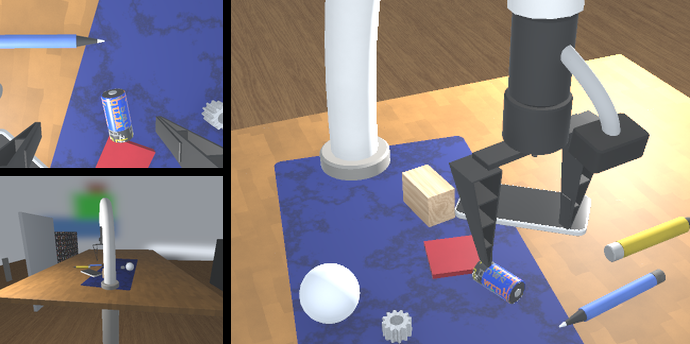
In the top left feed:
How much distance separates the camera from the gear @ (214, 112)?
~21.7 cm
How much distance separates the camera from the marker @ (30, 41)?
~16.6 cm
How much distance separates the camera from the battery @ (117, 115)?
~18.9 cm
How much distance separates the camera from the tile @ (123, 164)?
~23.1 cm
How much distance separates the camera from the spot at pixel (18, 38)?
~16.4 cm
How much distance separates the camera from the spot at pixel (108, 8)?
~18.1 cm
